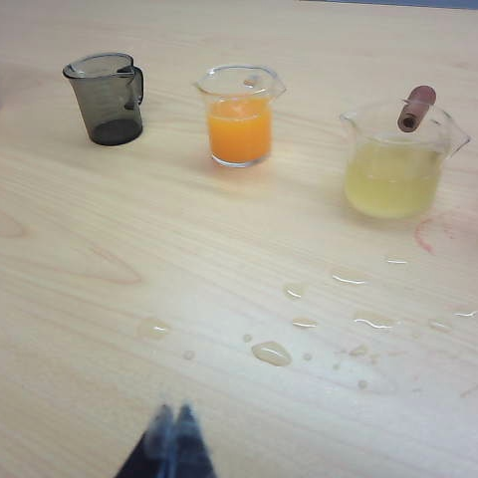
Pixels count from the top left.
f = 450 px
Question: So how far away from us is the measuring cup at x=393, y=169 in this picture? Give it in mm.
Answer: I'd estimate 276 millimeters.

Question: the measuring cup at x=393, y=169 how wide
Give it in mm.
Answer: 64 millimeters wide.

